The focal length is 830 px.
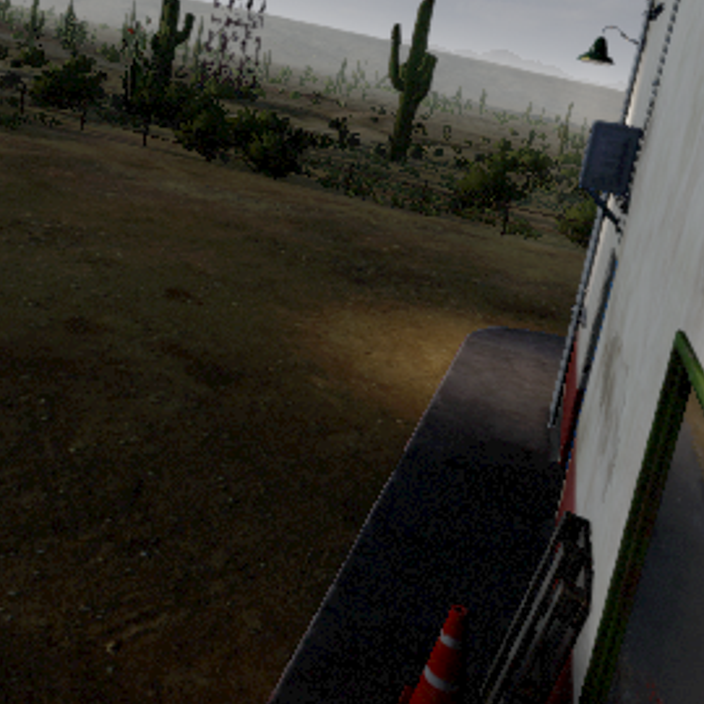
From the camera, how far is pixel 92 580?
525cm

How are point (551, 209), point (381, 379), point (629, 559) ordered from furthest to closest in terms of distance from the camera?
point (551, 209) > point (381, 379) > point (629, 559)

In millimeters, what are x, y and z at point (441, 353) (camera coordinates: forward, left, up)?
(11091, -1186, 63)

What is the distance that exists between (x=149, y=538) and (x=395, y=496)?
6.79 feet

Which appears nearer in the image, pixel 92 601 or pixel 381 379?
pixel 92 601

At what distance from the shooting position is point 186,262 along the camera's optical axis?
12.7 meters

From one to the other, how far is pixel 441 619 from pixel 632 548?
2630 millimetres

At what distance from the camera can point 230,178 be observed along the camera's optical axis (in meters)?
24.1

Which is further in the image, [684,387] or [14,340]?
[14,340]

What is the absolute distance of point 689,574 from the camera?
2.44 meters

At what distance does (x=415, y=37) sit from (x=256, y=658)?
1566 inches

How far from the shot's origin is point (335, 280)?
13.5 meters

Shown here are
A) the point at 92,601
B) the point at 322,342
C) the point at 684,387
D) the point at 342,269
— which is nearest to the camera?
the point at 684,387

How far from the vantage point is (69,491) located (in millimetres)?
6164

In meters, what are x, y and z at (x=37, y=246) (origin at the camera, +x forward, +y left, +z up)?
(12.17, 4.62, 1.63)

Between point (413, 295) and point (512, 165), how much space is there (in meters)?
43.1

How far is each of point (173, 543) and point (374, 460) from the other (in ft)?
7.37

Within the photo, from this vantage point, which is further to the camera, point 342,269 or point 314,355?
point 342,269

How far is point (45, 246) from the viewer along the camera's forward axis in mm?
12236

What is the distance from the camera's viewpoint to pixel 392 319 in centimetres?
1198

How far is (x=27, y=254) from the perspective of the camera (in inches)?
460

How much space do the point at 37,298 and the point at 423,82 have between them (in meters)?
37.1

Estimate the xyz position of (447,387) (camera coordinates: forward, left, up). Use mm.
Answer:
(9664, -1087, -328)
